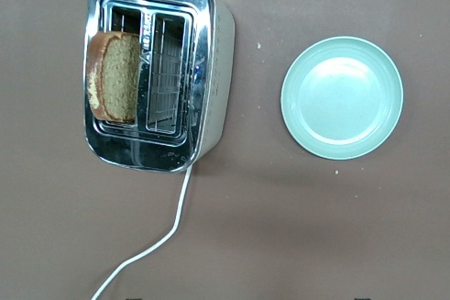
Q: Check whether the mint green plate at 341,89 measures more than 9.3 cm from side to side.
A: yes
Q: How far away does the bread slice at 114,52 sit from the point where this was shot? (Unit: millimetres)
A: ~401 mm
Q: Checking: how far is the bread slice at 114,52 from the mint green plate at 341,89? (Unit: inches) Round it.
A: ~14 in
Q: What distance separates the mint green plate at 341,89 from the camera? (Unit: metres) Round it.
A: ~0.59 m
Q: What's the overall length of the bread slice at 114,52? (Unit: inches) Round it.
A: ~4 in
